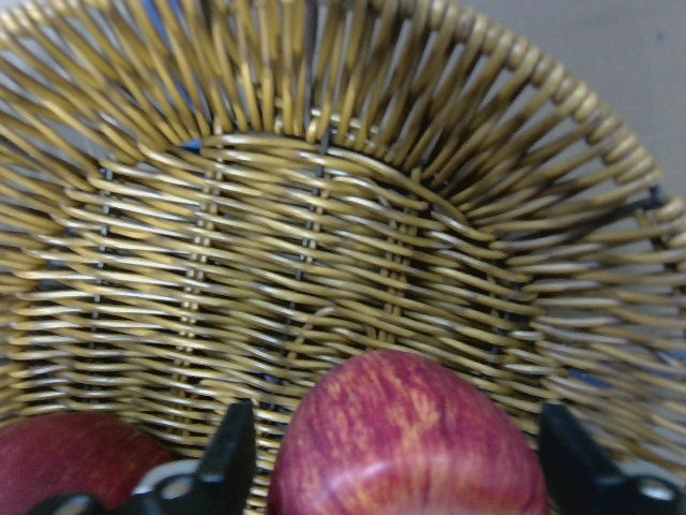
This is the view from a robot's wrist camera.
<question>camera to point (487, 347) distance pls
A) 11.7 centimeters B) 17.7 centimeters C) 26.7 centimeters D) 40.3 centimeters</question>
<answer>B</answer>
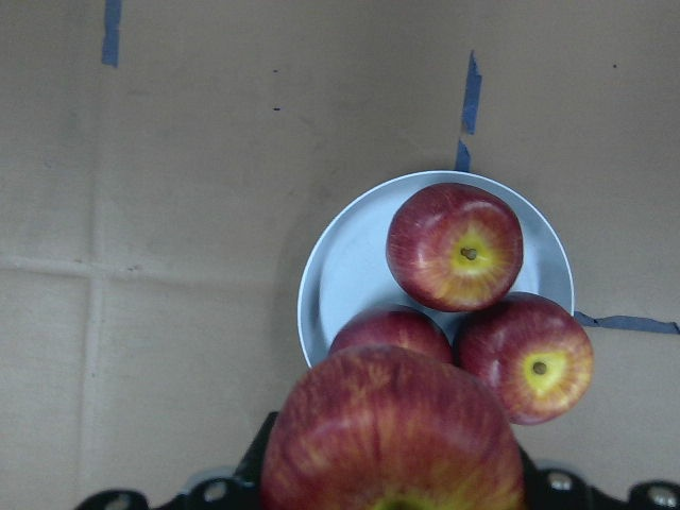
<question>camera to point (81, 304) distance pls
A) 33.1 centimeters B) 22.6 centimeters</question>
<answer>A</answer>
